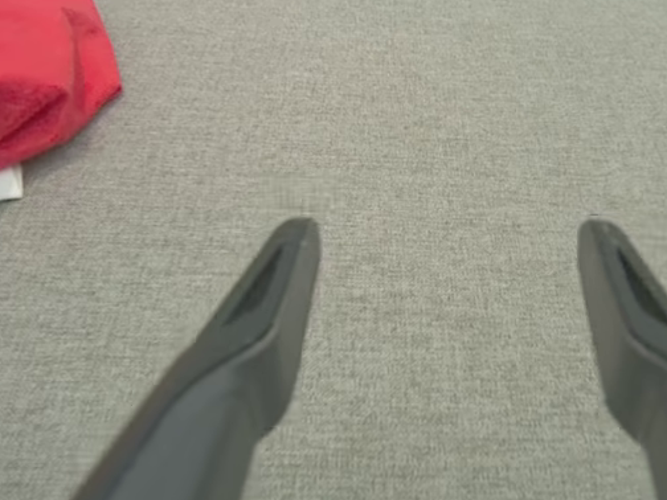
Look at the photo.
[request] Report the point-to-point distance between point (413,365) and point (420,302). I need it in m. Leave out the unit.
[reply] 0.021
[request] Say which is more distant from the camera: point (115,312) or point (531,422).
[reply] point (115,312)
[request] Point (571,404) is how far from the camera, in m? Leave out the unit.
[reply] 0.170
